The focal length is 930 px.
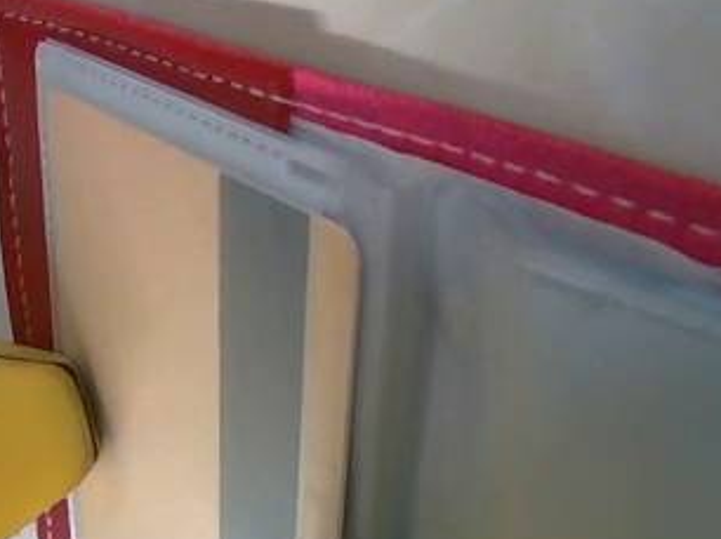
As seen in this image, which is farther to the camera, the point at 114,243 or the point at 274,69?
the point at 114,243

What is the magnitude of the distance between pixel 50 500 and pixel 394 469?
0.168 ft

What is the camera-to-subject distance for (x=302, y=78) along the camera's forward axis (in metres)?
0.084

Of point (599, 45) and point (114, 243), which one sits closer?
point (599, 45)

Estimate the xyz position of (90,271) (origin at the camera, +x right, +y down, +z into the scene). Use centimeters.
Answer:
(-3.5, 0.0, 11.9)

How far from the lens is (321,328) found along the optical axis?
0.288ft

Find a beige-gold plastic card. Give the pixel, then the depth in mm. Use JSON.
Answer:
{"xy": [140, 347], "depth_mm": 114}

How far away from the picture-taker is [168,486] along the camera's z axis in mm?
117

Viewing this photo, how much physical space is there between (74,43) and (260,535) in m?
0.061

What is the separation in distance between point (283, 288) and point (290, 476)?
0.069ft

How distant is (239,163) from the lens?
9.0 cm

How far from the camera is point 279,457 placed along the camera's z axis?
9.8 centimetres

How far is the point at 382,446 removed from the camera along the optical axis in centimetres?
8.8

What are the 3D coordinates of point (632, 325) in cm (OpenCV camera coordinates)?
(1.9, 0.4, 6.6)

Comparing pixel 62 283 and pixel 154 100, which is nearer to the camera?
pixel 154 100

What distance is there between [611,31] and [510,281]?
2.0 cm

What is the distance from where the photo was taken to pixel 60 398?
11.7 cm

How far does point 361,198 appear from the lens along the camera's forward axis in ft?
0.263
